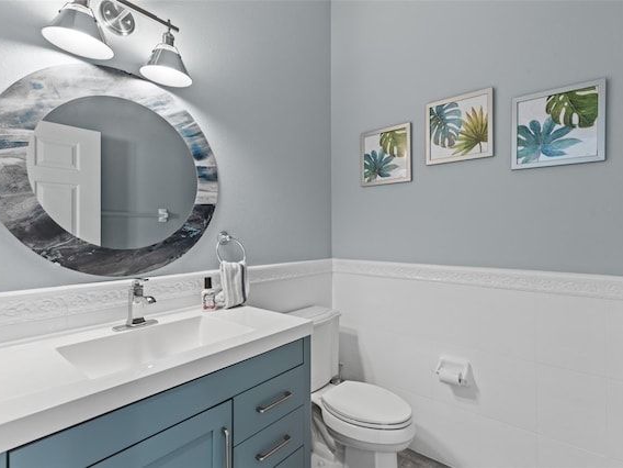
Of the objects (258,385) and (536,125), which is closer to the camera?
(258,385)

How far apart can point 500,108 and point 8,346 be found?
2171 millimetres

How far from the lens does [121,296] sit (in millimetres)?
1302

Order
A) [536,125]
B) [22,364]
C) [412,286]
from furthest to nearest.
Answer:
[412,286], [536,125], [22,364]

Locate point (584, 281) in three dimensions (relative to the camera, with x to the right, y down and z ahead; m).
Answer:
(1.17, 0.20, 1.39)

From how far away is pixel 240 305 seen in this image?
1588 mm

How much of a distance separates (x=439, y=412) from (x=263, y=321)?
46.3 inches

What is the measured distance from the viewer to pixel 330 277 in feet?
7.58

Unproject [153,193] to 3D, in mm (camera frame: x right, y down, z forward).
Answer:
(-672, -170, 1449)

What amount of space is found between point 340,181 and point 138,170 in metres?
1.29

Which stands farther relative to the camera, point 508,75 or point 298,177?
point 298,177

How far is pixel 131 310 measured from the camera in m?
1.25

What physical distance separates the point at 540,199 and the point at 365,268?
103 cm

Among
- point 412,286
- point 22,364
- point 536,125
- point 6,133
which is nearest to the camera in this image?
point 22,364

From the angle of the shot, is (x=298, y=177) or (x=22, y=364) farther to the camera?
(x=298, y=177)

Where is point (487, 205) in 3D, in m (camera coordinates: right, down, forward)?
(0.90, -0.14, 1.67)

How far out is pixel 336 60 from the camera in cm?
233

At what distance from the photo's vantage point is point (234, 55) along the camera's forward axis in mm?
1742

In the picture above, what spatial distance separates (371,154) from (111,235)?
1.51m

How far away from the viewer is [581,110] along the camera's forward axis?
4.58ft

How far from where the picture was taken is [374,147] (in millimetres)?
2123

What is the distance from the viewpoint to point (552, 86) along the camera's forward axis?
4.83 feet

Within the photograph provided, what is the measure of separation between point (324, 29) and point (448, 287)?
189cm
